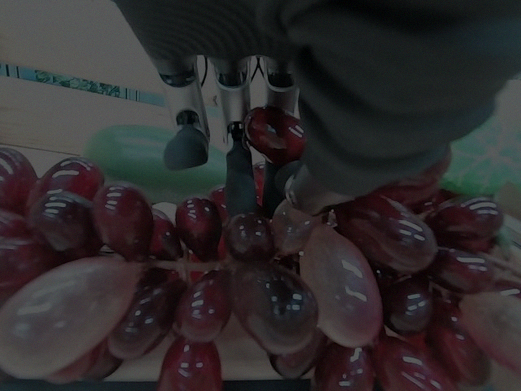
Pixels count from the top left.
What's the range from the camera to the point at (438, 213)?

~0.12 m

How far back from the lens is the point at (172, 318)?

~0.10 m

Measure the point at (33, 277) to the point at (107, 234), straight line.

~0.03 m

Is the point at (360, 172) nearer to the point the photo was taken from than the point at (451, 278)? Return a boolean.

true

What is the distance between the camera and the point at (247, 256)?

~0.09 m

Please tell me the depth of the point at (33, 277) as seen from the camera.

~0.09 m

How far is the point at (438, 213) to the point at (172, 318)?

~0.12 m

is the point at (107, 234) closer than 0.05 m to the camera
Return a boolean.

false

